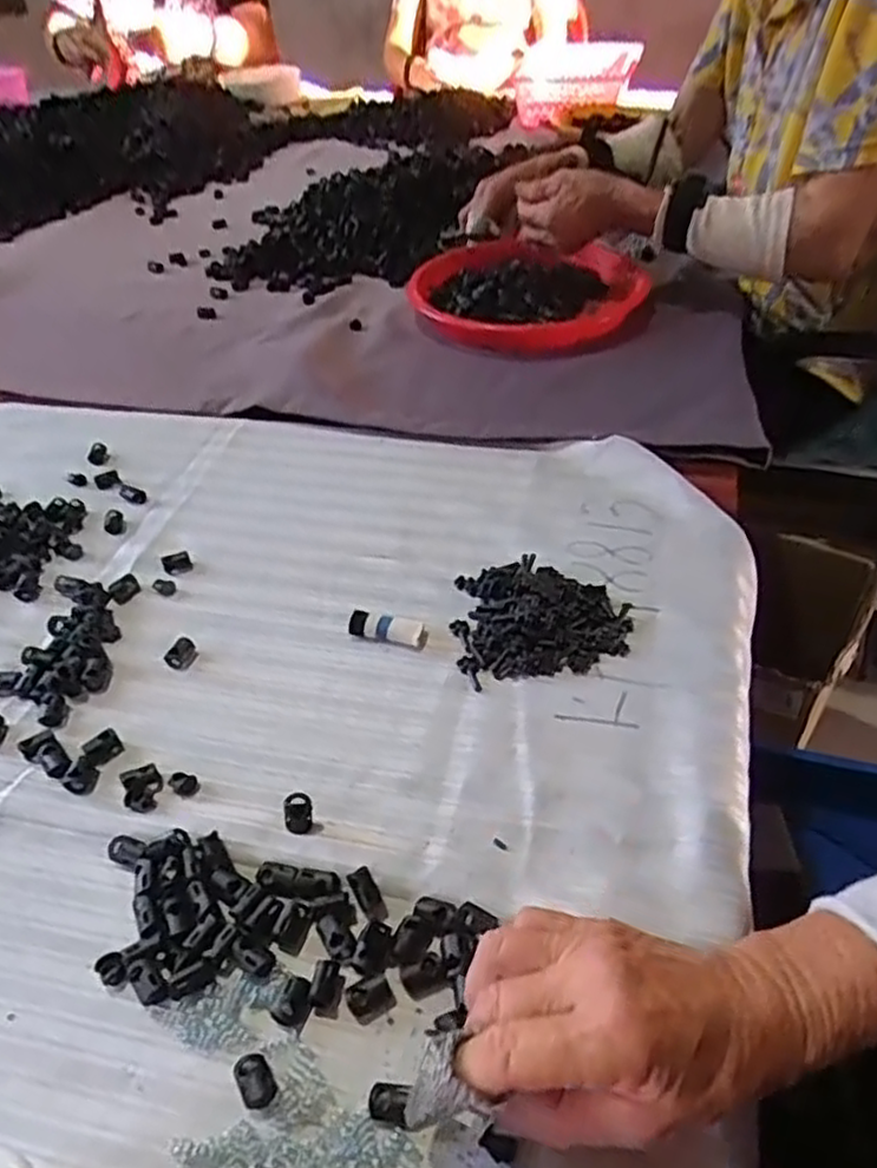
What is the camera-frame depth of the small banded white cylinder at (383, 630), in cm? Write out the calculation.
Opposite edges: (348, 622), (427, 637)
Physical size parallel to the image plane ≈ 5.2 cm
Size in the image = √((427 - 348)² + (637 - 622)²) = 80 px
Focal length ≈ 790 px
Distance from the camera = focal length × physical size / size in the image = 790 × 5.2 / 80 = 51.4 cm
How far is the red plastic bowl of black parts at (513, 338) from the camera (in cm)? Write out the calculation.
Opposite edges: (405, 287), (647, 300)
Physical size parallel to the image plane ≈ 22.9 cm
Size in the image = √((647 - 405)² + (300 - 287)²) = 242 px
Distance from the camera = focal length × physical size / size in the image = 790 × 22.9 / 242 = 74.8 cm
